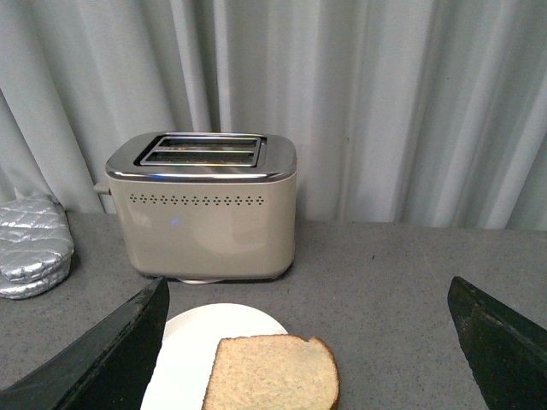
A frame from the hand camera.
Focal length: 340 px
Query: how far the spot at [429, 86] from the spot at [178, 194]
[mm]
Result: 434
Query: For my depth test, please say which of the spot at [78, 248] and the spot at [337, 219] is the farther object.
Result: spot at [337, 219]
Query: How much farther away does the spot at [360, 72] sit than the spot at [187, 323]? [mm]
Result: 130
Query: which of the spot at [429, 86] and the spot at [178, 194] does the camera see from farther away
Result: spot at [429, 86]
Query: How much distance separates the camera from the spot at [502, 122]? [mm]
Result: 571
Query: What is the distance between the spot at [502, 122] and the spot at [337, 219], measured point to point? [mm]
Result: 337
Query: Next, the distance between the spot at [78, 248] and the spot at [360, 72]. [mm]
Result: 569
